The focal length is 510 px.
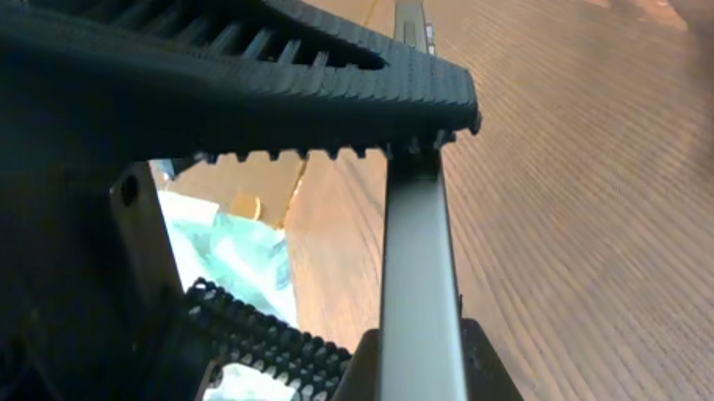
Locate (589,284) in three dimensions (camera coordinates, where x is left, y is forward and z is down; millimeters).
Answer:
(-111, 233, 40)

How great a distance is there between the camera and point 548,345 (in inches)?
9.77

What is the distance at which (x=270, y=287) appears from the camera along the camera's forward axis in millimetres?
888

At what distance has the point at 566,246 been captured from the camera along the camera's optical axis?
25.3cm

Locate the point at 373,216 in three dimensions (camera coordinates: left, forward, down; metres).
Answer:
(-0.017, 0.490, 0.015)

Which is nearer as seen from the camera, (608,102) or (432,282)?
(432,282)

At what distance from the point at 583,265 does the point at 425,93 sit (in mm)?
193

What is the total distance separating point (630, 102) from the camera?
0.236m

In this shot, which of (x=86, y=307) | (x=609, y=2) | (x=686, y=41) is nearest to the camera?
(x=86, y=307)

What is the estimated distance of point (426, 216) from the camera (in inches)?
3.34

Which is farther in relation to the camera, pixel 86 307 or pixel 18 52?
pixel 86 307

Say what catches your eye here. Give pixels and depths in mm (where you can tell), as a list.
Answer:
- phone (414,60)
- table (661,138): 215 mm

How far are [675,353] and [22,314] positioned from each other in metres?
0.209

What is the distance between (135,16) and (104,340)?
0.083 m

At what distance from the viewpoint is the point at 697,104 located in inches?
7.95

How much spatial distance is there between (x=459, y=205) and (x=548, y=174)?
8.8 centimetres

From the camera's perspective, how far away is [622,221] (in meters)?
0.224

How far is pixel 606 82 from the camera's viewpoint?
0.834ft
